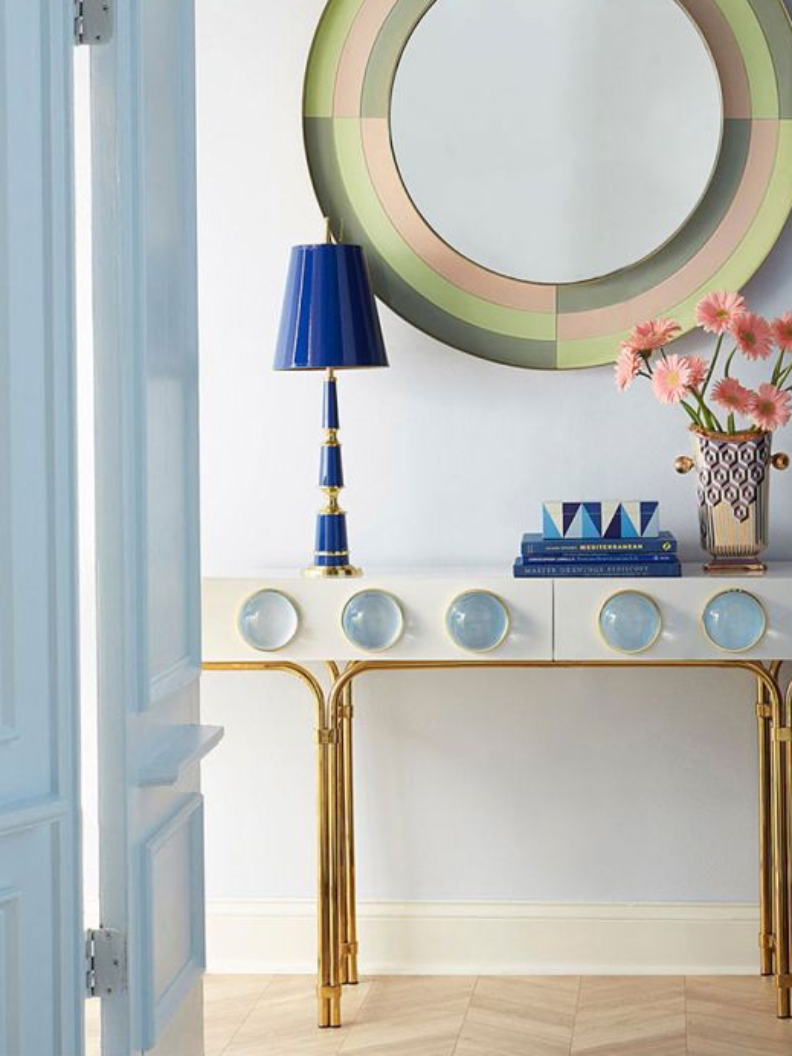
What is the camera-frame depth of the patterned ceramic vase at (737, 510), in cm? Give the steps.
Edge pixels: (732, 438), (732, 570)
Real span parallel to the image plane ≈ 25.2 cm
Span in the image = 570 − 438 = 132 px
Focal length ≈ 1450 px
Depth = focal length × real span / span in the image = 1450 × 25.2 / 132 = 276.8 cm
